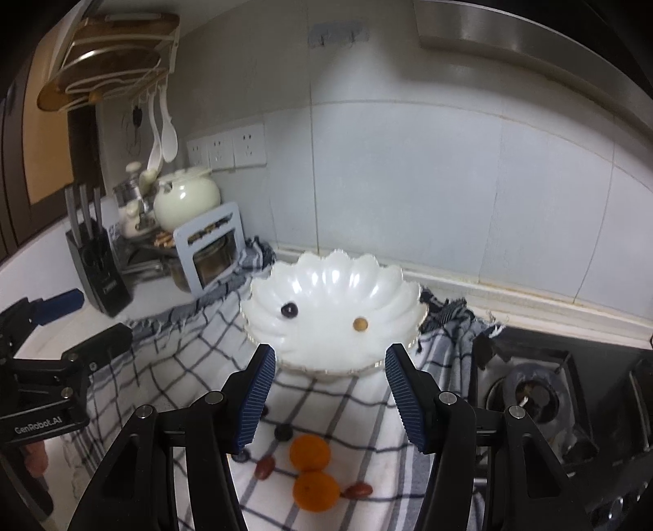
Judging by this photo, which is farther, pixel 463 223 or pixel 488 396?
pixel 463 223

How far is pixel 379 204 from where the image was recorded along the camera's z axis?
43.7 cm

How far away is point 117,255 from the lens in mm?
548

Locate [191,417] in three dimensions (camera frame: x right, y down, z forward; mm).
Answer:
(-43, 43, 61)

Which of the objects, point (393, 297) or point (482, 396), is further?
point (393, 297)

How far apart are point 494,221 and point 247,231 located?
21.36 inches

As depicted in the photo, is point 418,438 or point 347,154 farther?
point 347,154

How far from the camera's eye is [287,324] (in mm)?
417

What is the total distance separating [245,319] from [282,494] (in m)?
0.244

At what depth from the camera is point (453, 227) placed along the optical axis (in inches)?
15.93

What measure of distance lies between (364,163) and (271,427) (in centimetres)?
43.3

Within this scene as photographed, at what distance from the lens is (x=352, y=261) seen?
0.492 meters

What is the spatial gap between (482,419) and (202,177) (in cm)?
56.2

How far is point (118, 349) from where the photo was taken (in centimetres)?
10.9

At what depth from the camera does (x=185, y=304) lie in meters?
0.441

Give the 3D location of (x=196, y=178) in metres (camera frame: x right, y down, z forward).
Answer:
(-0.274, -0.211, 0.434)

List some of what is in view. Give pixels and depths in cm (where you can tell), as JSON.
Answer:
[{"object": "white scalloped bowl", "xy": [333, 310], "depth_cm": 44.7}, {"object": "knife block", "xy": [97, 269]}, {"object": "small tan fruit", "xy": [360, 324], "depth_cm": 39.2}, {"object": "checked cloth", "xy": [176, 367], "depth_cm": 33.8}, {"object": "gas stove", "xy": [563, 400]}, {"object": "dark fruit", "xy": [288, 310], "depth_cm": 42.0}]

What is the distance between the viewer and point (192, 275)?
1.437 ft
